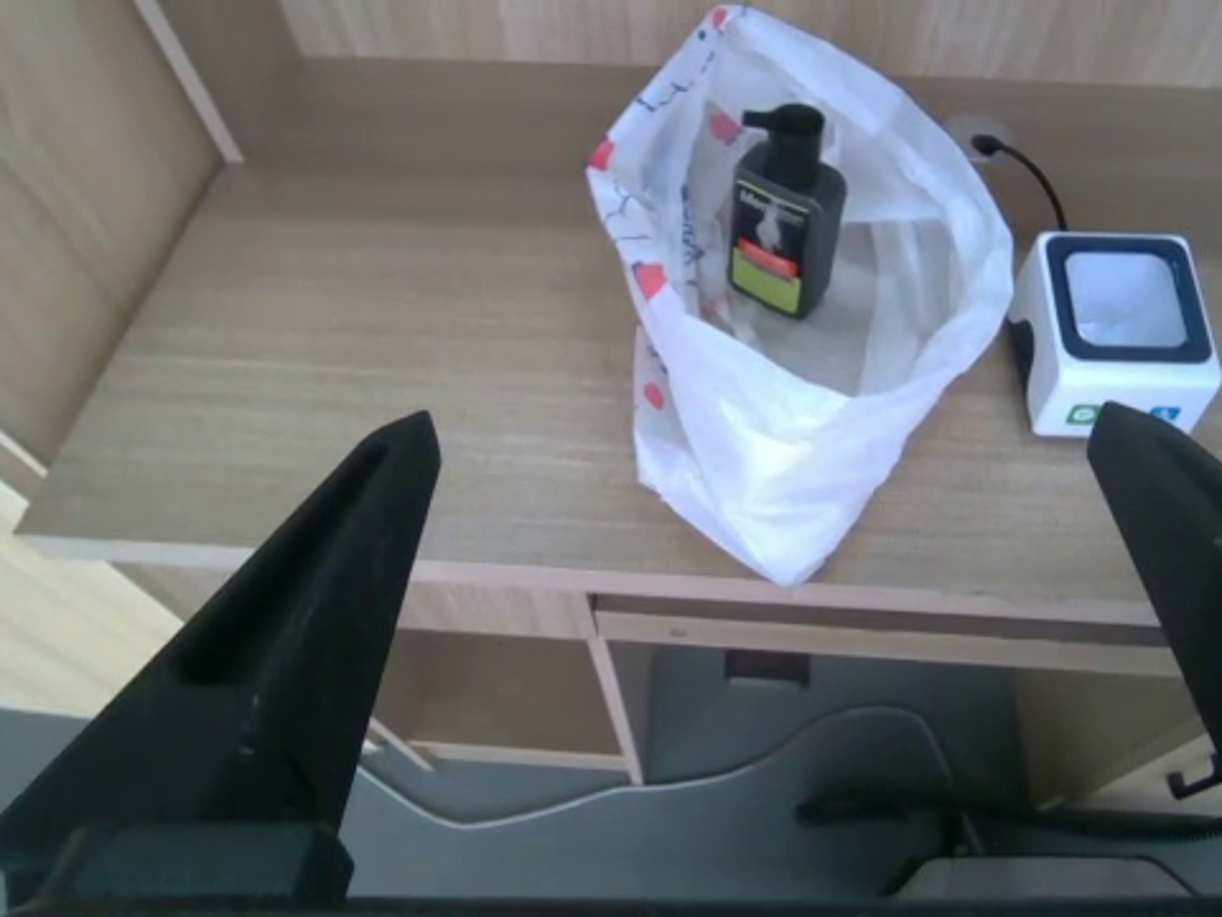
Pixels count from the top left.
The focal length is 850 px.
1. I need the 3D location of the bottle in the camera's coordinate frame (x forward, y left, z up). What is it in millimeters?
477, -63, 163
